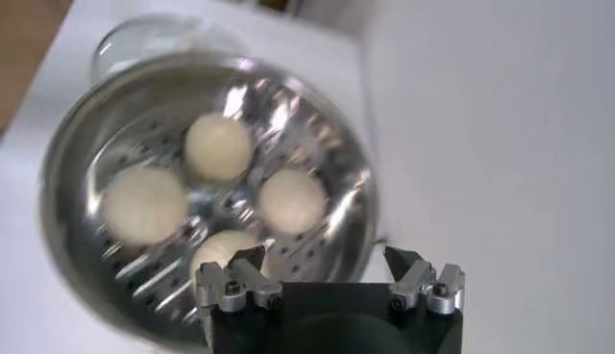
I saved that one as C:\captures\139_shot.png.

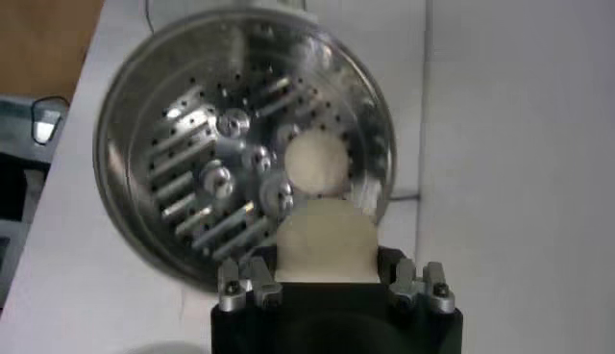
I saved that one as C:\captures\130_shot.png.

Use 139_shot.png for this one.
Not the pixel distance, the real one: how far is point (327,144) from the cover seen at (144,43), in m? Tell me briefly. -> The distance from point (327,144) to the cover seen at (144,43) is 0.424 m.
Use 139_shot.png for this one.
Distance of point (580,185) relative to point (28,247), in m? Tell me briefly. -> The distance separating point (28,247) and point (580,185) is roughly 0.625 m.
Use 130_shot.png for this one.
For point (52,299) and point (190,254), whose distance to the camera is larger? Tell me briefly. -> Between point (52,299) and point (190,254), the object deeper in the scene is point (52,299).
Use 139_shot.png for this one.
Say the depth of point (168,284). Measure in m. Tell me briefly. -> Point (168,284) lies at roughly 0.298 m from the camera.
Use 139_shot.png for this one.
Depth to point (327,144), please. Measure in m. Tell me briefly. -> Looking through the camera, point (327,144) is about 0.397 m away.
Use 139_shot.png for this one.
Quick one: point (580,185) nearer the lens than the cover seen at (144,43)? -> Yes
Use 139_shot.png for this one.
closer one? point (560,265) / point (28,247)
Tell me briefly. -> Of point (560,265) and point (28,247), the shallower in depth is point (560,265).
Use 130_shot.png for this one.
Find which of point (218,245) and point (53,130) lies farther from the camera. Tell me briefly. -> Given point (218,245) and point (53,130), the farther one from the lens is point (53,130).
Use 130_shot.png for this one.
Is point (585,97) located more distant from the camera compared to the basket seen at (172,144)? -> Yes
